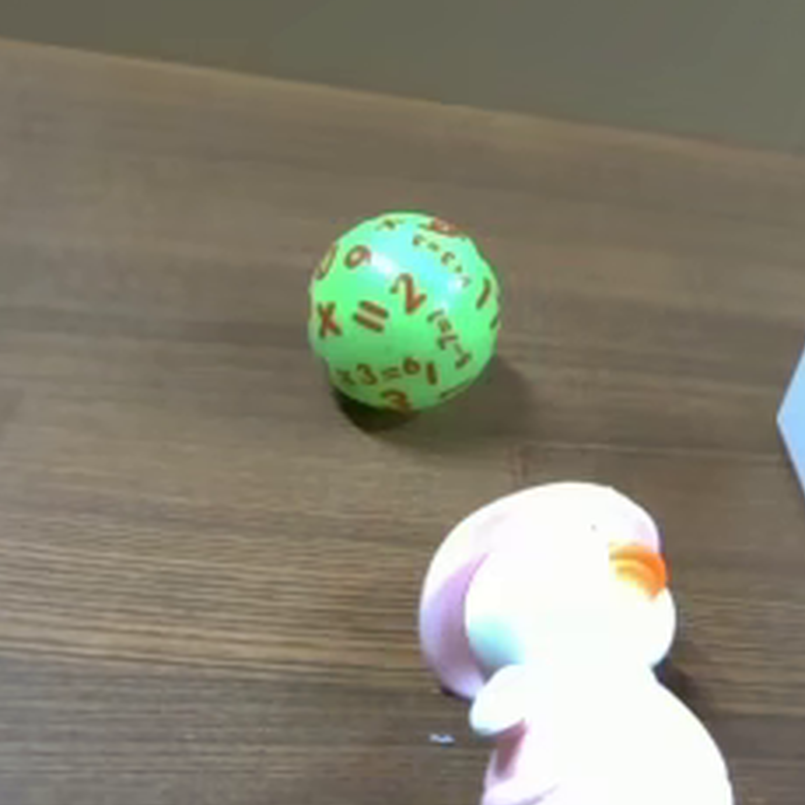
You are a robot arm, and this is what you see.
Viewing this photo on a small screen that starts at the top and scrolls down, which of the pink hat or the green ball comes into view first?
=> The green ball.
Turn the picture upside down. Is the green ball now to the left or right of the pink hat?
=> Right.
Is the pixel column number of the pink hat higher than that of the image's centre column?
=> Yes.
